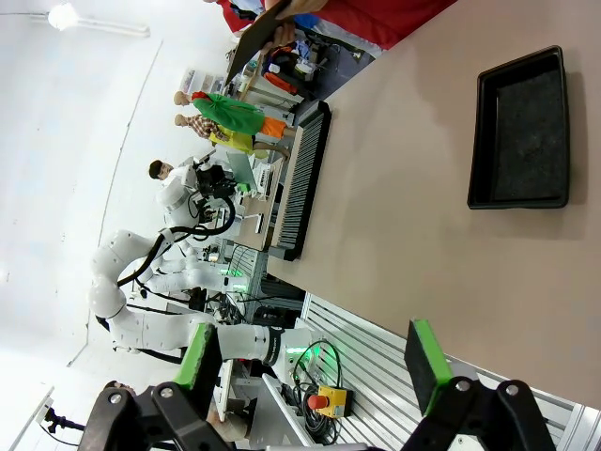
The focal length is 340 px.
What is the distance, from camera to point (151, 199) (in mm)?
4908

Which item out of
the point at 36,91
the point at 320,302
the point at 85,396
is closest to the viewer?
the point at 320,302

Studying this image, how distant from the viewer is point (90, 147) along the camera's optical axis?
174.80 inches

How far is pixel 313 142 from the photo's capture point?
100.8 centimetres

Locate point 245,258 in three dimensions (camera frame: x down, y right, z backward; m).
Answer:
(0.186, -0.412, -2.438)

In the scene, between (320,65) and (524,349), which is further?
(320,65)

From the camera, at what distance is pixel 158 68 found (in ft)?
15.315

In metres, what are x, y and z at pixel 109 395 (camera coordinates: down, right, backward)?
(0.053, -0.063, -0.089)

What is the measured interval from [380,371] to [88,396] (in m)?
4.123

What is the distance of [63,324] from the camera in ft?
14.691

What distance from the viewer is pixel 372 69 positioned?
0.775 meters

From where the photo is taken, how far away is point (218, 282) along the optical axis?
2.104 meters

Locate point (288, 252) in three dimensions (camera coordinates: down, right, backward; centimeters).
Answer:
(5.3, -3.7, -93.5)

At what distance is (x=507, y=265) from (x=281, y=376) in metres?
0.878

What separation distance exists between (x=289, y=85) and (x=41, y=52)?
4348mm

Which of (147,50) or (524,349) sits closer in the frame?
(524,349)

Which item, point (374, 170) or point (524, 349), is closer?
point (524, 349)

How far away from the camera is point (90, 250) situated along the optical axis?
15.130 feet

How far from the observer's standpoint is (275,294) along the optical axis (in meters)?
2.252

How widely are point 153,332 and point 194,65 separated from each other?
514.7 centimetres

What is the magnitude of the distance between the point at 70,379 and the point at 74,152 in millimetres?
3347

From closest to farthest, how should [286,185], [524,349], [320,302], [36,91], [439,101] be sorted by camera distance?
[524,349]
[439,101]
[320,302]
[286,185]
[36,91]

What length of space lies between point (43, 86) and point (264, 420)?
5809mm
